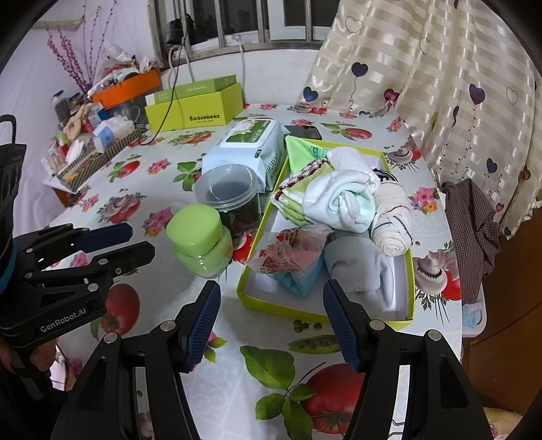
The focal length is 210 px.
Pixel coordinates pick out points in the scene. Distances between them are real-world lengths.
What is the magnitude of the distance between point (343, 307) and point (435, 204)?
0.259m

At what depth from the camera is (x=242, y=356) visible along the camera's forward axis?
0.155 m

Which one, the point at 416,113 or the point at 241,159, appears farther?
the point at 416,113

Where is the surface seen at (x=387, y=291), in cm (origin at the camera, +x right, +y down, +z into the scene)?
(9.6, 5.0, 14.6)

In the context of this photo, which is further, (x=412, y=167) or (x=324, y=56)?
(x=324, y=56)

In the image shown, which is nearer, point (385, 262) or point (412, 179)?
point (385, 262)

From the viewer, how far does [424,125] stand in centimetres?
43.0

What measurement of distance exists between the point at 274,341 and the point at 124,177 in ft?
1.437

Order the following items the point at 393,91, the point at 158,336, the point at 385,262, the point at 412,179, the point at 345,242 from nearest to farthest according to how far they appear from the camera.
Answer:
the point at 158,336 < the point at 385,262 < the point at 345,242 < the point at 412,179 < the point at 393,91

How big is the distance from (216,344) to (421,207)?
313mm

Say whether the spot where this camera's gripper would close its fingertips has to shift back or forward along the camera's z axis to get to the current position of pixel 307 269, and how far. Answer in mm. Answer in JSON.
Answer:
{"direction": "forward", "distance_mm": 26}

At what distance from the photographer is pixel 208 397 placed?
0.129 meters

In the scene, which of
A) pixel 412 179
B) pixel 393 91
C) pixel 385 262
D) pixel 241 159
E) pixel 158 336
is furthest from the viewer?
pixel 393 91

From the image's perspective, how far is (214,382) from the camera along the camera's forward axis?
138 mm

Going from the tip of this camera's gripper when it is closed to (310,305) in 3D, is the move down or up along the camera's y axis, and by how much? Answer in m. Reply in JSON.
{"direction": "down", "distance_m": 0.031}

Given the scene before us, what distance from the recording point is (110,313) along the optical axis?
0.176 m

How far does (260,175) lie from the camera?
25.3 centimetres

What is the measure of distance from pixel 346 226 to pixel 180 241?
0.143 meters

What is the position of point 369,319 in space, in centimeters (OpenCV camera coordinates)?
(4.4, 3.9, 7.9)

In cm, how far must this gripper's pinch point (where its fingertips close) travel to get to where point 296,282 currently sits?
4.7

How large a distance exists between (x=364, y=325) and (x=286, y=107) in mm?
641

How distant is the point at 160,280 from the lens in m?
0.207

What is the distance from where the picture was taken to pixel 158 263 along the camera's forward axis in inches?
8.72

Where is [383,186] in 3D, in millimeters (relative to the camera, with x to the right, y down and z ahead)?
(120, -47, 195)

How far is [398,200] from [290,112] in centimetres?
48.5

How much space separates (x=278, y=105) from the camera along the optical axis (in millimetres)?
574

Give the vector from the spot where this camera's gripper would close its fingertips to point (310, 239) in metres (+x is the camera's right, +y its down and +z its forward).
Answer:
(0.029, -0.030, 0.024)
